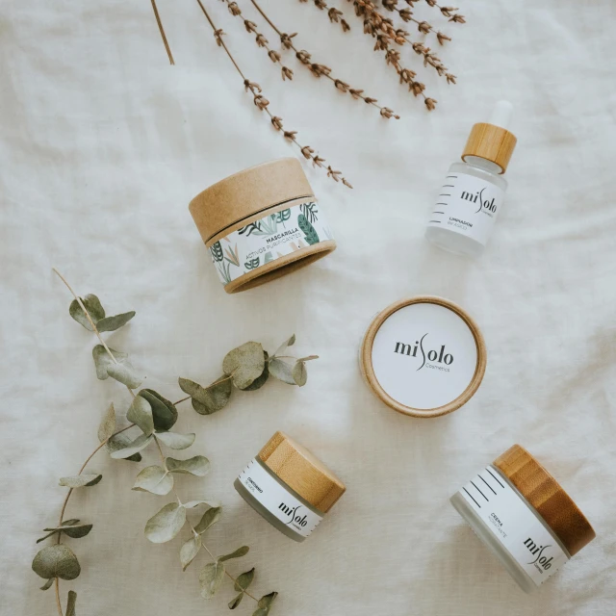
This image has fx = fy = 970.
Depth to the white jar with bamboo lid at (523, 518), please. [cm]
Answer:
approximately 47.9 cm
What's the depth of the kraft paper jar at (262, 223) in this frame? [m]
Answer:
approximately 0.479 m
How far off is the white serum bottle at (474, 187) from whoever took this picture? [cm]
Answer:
approximately 50.5 cm
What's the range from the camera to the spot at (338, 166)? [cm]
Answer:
approximately 53.6 cm
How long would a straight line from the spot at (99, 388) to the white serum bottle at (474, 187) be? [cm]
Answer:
approximately 23.0 cm
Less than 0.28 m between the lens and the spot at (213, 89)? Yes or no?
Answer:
no
